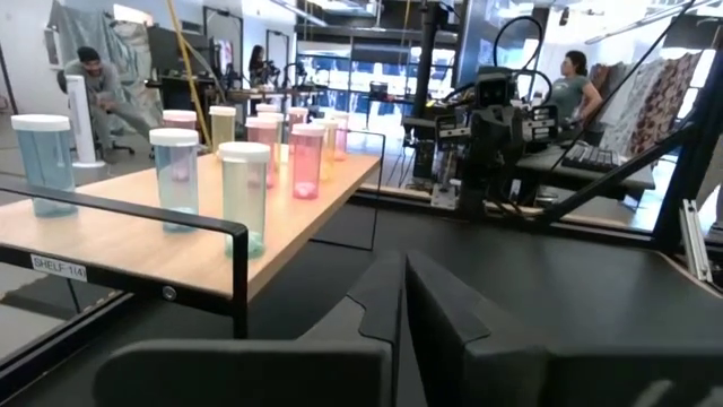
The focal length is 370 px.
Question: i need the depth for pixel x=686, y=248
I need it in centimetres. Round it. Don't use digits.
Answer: Sixty-three centimetres

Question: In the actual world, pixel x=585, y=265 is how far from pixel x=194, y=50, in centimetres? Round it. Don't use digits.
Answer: Four hundred seventy-one centimetres

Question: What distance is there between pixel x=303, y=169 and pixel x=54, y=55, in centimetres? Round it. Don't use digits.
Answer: Five hundred seventy-four centimetres

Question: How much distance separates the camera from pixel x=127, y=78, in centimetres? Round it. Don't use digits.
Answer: Four hundred thirty-three centimetres

